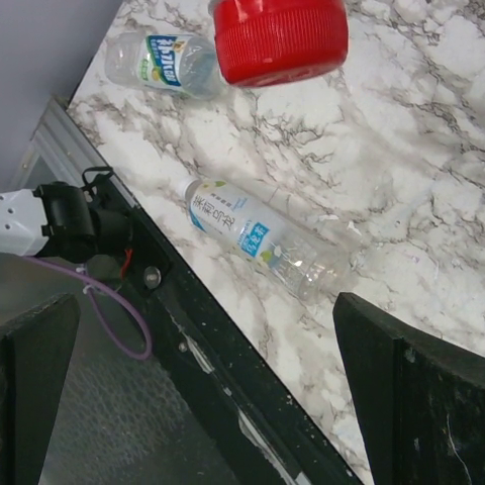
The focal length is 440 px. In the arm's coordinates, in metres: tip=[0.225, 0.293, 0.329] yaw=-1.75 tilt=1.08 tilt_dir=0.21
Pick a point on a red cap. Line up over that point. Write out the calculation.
Red cap: pixel (281, 37)
Spot straight below the gripper: (412, 283)
Offset right in the picture ≈ 0.051 m (measured parallel to the ground, though from here the point appears left of the landing spot)
Offset up in the picture ≈ 0.058 m
Picture right, in the arm's axes = (cos(yaw), sin(yaw)) = (cos(-1.75), sin(-1.75)) = (-0.178, -0.984)
Picture up, in the arm's axes = (-sin(yaw), cos(yaw)) = (0.984, -0.178)
Move = offset right · picture right + offset up · picture up = 0.051 · (-0.178, -0.984) + 0.058 · (0.984, -0.178) = (0.048, -0.061) m
New position = tip + move = (0.225, 0.293) + (0.048, -0.061) = (0.273, 0.232) m
Distance to move = √(0.048² + (-0.061)²) = 0.078 m
Lined up before moving (within 0.02 m)? 0.078 ≥ 0.02, so no
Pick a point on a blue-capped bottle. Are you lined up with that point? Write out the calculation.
Blue-capped bottle: pixel (168, 63)
Spot straight below the gripper: (412, 283)
Offset right in the picture ≈ -0.236 m
Offset up in the picture ≈ 0.253 m
Picture right, in the arm's axes = (cos(yaw), sin(yaw)) = (cos(-1.75), sin(-1.75)) = (-0.178, -0.984)
Picture up, in the arm's axes = (-sin(yaw), cos(yaw)) = (0.984, -0.178)
Move = offset right · picture right + offset up · picture up = -0.236 · (-0.178, -0.984) + 0.253 · (0.984, -0.178) = (0.291, 0.187) m
New position = tip + move = (0.225, 0.293) + (0.291, 0.187) = (0.516, 0.480) m
Distance to move = √(0.291² + 0.187²) = 0.346 m
Lined up (within 0.02 m)? 0.346 ≥ 0.02, so no
